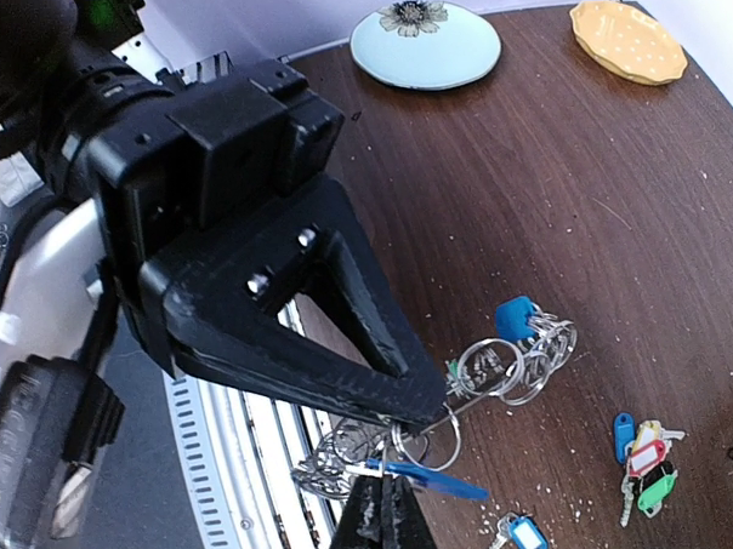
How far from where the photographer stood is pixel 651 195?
0.392 metres

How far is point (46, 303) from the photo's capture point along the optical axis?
0.267ft

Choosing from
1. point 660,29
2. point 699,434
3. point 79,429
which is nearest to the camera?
point 79,429

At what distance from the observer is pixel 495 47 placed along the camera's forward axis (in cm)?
46.0

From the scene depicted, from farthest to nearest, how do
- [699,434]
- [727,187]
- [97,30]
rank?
[727,187], [699,434], [97,30]

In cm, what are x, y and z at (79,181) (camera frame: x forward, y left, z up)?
(10.0, 8.5, 2.7)

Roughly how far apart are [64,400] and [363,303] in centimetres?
8.6

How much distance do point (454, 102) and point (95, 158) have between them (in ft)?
1.509

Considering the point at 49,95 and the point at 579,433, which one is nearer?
the point at 49,95

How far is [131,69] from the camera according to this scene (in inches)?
4.77

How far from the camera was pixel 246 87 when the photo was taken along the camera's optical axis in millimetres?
93

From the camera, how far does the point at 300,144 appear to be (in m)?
0.102

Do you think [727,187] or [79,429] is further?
[727,187]

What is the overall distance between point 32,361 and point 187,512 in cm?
35.0

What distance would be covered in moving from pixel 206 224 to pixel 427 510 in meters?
0.322

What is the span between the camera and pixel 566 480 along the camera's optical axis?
30.9cm

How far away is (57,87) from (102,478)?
416 mm

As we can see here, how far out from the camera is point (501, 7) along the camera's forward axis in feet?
1.888

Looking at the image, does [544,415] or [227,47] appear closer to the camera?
[544,415]

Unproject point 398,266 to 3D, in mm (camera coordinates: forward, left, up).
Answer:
(396, -31, 8)

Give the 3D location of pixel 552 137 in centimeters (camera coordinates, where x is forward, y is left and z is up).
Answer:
(43.0, -21.7, 16.0)

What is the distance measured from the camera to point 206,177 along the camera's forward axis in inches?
3.35

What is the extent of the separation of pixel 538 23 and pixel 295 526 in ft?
2.337
